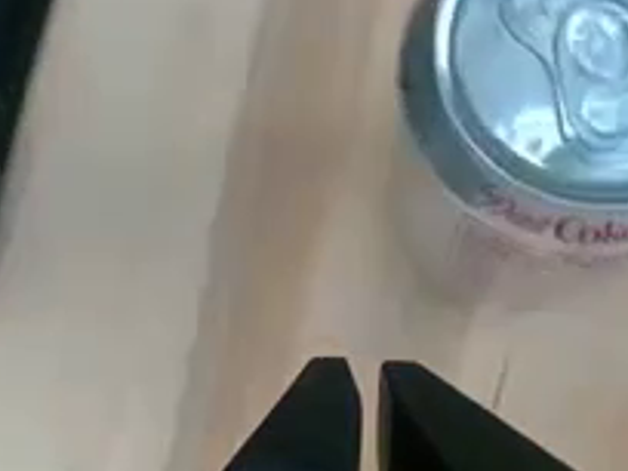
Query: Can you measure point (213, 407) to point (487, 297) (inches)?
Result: 3.2 inches.
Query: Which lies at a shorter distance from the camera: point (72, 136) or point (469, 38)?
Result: Point (469, 38).
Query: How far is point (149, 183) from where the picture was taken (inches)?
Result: 11.4 inches.
